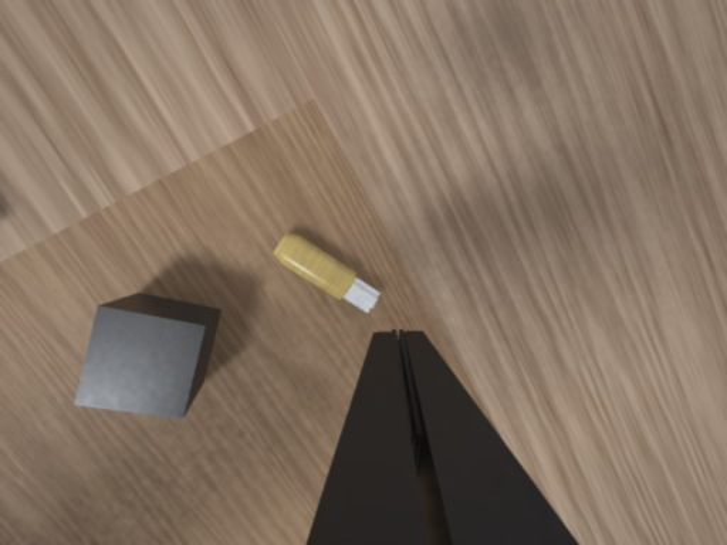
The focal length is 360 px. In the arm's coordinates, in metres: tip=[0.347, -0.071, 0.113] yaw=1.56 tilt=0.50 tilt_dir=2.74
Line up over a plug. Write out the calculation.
Plug: pixel (324, 271)
Going straight down, the gripper lands at: (344, 300)
Gap right in the image ≈ -0.011 m
Gap up in the image ≈ 0.016 m
Image right, in the arm's axes = (cos(yaw), sin(yaw)) = (cos(1.56), sin(1.56)) = (0.011, 1.000)
Image up, in the arm's axes = (-sin(yaw), cos(yaw)) = (-1.000, 0.011)
Move = gap right × image right + gap up × image up = -0.011 × (0.011, 1.000) + 0.016 × (-1.000, 0.011) = (-0.016, -0.011) m
Goal = tip + move = (0.347, -0.071) + (-0.016, -0.011) = (0.331, -0.082) m
Length of the move = √((-0.016)² + (-0.011)²) = 0.019 m
Lined up already (within 0.02 m)? 0.019 < 0.02, so yes
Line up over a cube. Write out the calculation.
Cube: pixel (148, 355)
Going straight down, the gripper lands at: (344, 300)
Gap right in the image ≈ -0.079 m
Gap up in the image ≈ -0.011 m
Image right, in the arm's axes = (cos(yaw), sin(yaw)) = (cos(1.56), sin(1.56)) = (0.011, 1.000)
Image up, in the arm's axes = (-sin(yaw), cos(yaw)) = (-1.000, 0.011)
Move = gap right × image right + gap up × image up = -0.079 × (0.011, 1.000) + (-0.011) × (-1.000, 0.011) = (0.010, -0.079) m
Goal = tip + move = (0.347, -0.071) + (0.010, -0.079) = (0.357, -0.150) m
Length of the move = √(0.010² + (-0.079)²) = 0.080 m
Lined up already (within 0.02 m)? 0.080 ≥ 0.02, so no
